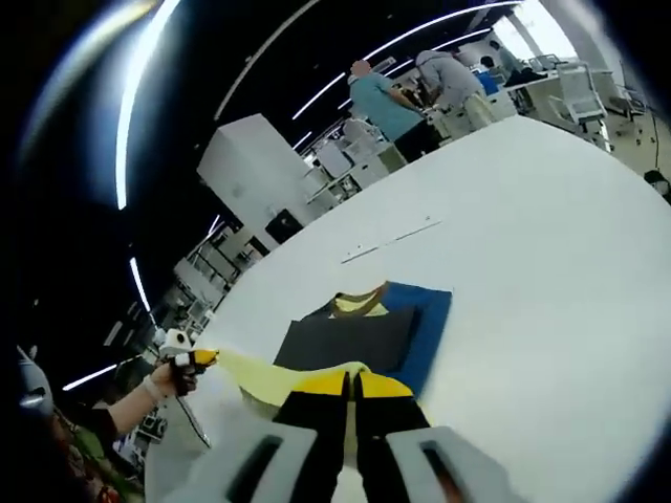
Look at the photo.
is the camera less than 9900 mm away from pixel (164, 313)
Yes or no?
Yes.

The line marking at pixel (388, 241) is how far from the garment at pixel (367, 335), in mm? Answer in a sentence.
Taking depth into account, the garment at pixel (367, 335) and the line marking at pixel (388, 241) are 258 mm apart.

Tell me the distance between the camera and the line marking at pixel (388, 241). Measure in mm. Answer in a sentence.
The line marking at pixel (388, 241) lies at roughly 496 mm from the camera.

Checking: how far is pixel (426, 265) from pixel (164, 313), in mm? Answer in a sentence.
The real-world distance between pixel (426, 265) and pixel (164, 313) is approximately 6314 mm.

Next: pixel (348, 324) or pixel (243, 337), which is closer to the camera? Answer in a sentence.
Comparing pixel (348, 324) with pixel (243, 337), the nearer to the camera is pixel (348, 324).

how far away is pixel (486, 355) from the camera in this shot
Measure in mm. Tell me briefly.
Pixel (486, 355) sits 177 mm from the camera.

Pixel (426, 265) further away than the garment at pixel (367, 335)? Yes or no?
Yes.

